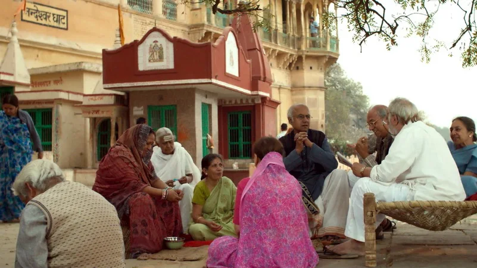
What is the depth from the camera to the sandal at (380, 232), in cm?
543.6
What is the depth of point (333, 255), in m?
4.57
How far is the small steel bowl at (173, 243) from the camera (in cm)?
527.0
